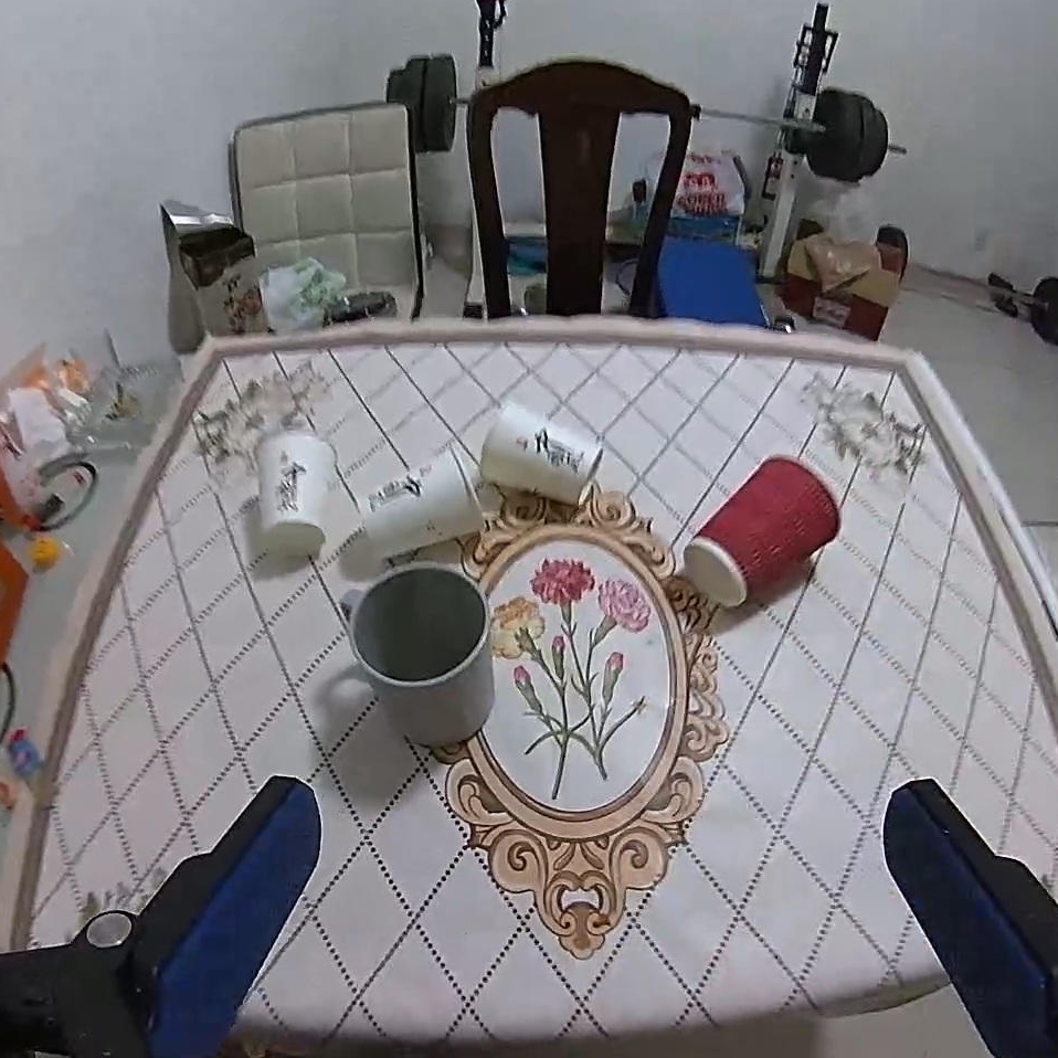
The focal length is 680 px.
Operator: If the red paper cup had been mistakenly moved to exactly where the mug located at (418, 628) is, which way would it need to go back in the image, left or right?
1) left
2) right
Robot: 2)
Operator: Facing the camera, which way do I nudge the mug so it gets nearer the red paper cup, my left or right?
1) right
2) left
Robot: 2)
